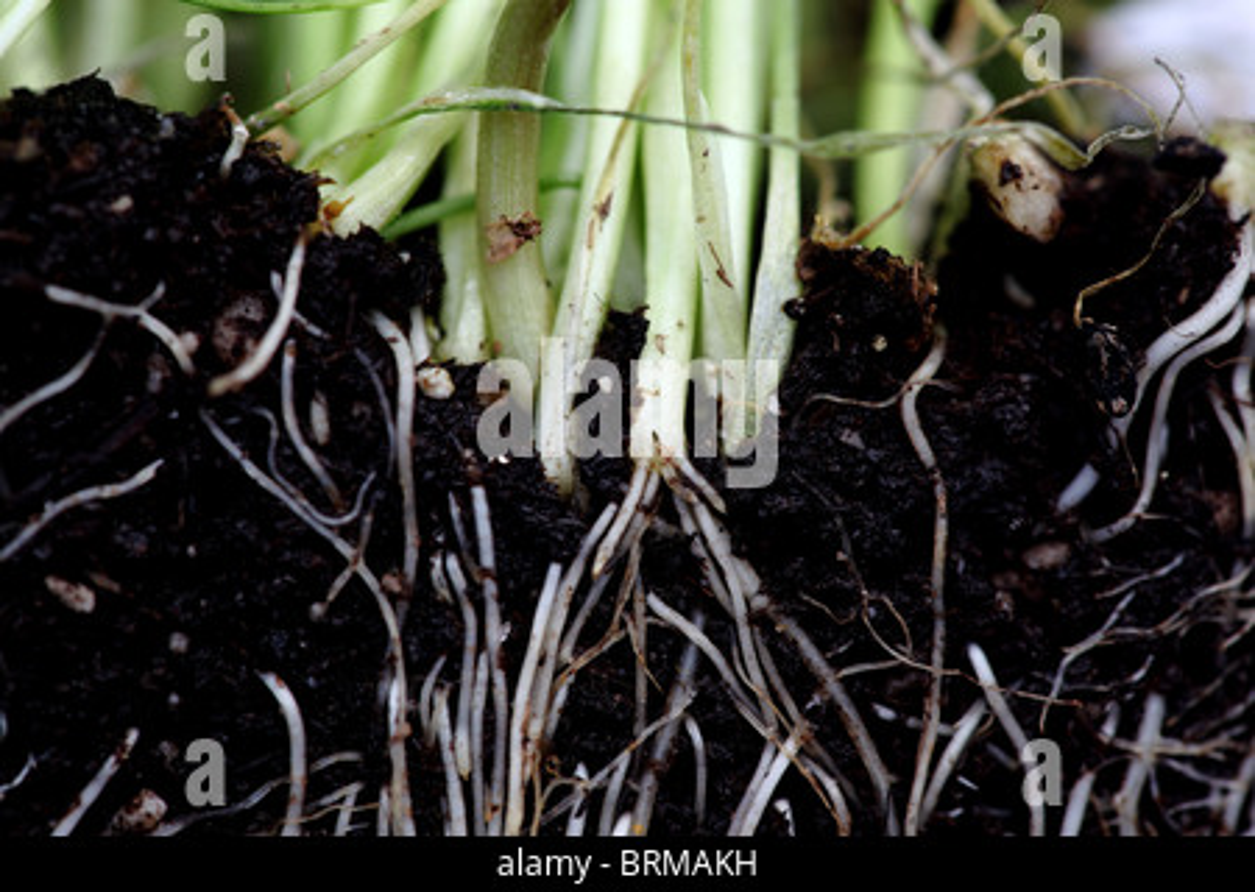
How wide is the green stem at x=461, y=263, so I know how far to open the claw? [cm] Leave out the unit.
0.3
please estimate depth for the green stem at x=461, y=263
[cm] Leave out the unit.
13.4
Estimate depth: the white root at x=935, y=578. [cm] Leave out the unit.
12.9
